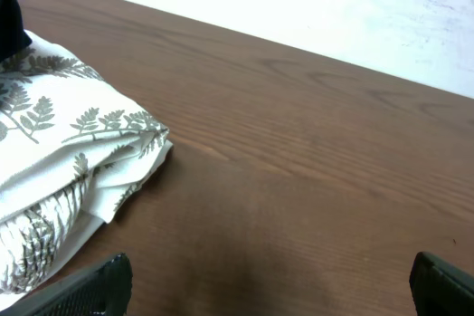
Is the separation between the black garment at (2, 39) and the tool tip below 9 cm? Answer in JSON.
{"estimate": false}

